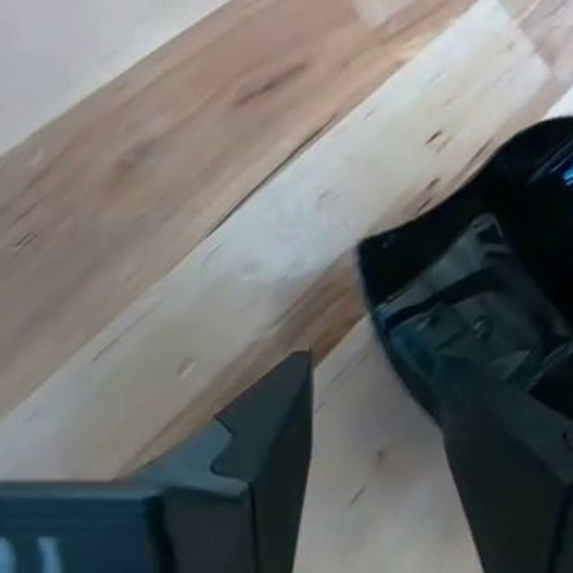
Question: left or right for the glossy black squarish plate located at [559, 287]
Answer: Right.

Question: would 2 centimetres of forward travel leave the gripper short of the glossy black squarish plate located at [559, 287]
Answer: Yes.

